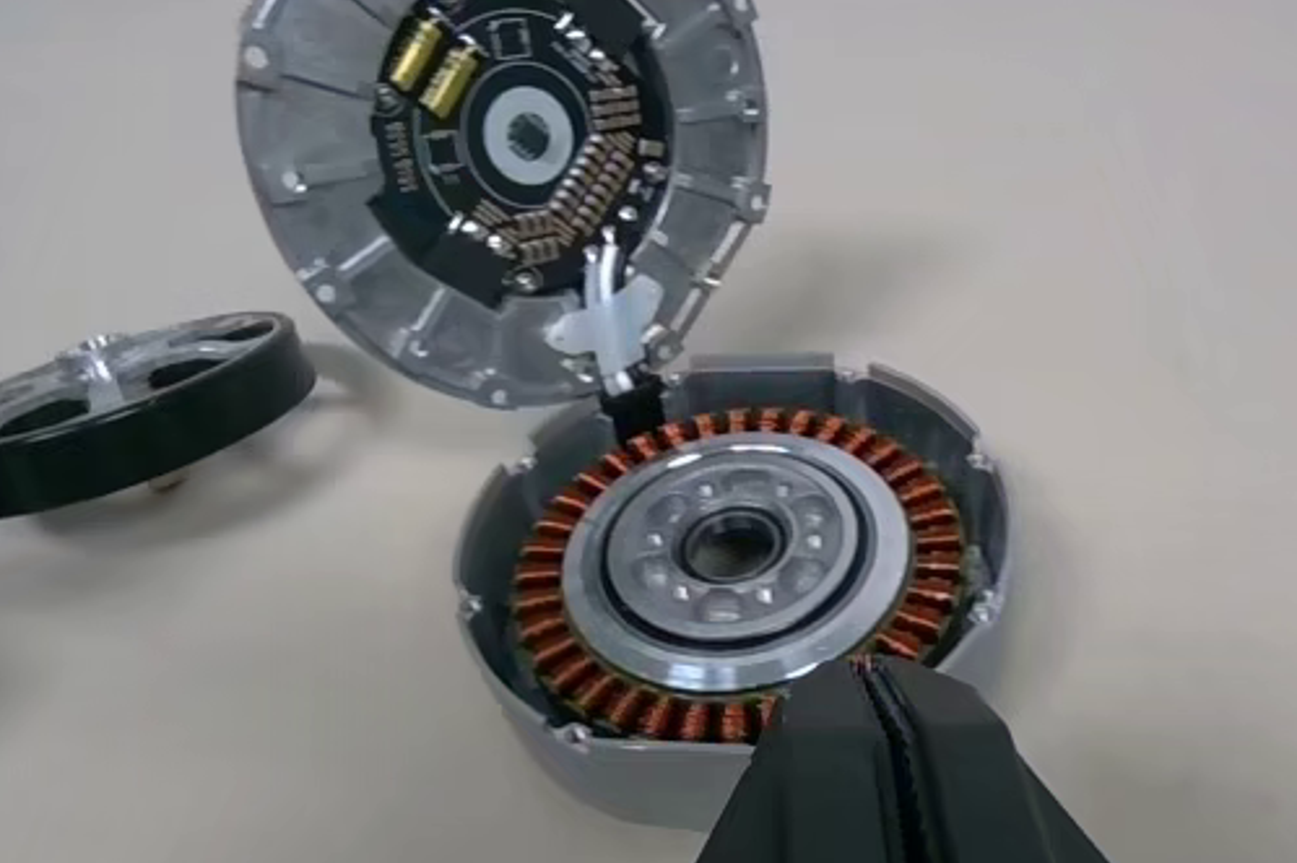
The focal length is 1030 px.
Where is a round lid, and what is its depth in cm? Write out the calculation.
Location: (505, 157)
Opposite edges: (253, 181), (762, 181)
Apparent size = 762 - 253 = 509 px
True size ≈ 9.1 cm
Distance = focal length * true size / apparent size = 1030 * 9.1 / 509 = 18.4 cm
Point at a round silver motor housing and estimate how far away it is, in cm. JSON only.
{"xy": [643, 781], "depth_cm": 15.6}
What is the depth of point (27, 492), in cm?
20.5
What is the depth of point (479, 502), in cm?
18.3
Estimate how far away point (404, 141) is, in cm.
16.8
